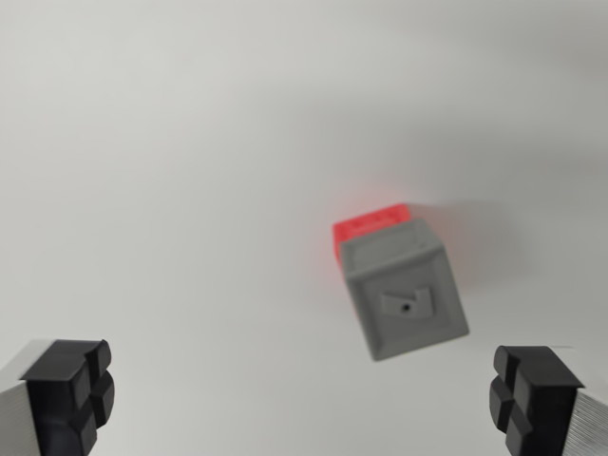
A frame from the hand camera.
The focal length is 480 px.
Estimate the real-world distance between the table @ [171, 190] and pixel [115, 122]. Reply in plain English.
Measured point to point, the table @ [171, 190] and pixel [115, 122] are 0.059 m apart.
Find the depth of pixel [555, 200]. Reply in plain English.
From the look of it, pixel [555, 200] is 0.344 m from the camera.
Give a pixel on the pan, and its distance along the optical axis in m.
I'd need a view that shows the pan, and this one doesn't.
